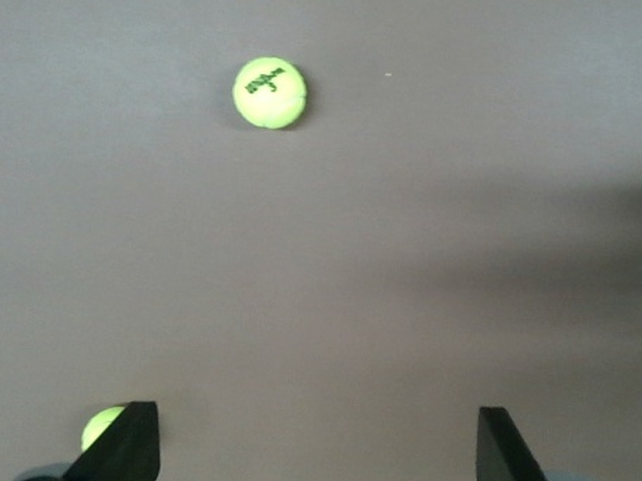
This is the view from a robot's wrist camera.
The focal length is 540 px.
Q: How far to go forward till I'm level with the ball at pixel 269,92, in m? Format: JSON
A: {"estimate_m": 0.361}
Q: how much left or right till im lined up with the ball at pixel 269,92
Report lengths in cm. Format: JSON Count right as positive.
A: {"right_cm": -6.9}
